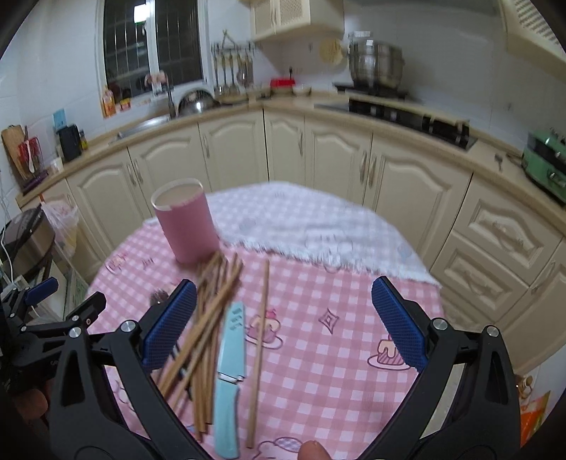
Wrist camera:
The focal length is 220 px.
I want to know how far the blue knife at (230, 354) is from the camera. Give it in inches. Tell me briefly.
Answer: The camera sees the blue knife at (230, 354) at a depth of 7.8in.
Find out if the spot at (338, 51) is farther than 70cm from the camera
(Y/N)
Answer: Y
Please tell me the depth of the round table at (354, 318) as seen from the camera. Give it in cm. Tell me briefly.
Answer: The camera is separated from the round table at (354, 318) by 23.6cm.
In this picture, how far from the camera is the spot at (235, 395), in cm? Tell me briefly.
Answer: From the viewpoint of this photo, the spot at (235, 395) is 16.2cm away.
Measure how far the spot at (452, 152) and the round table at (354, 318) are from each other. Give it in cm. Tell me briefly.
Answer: The straight-line distance between the spot at (452, 152) and the round table at (354, 318) is 60.2cm.
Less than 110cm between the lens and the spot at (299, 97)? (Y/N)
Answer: N
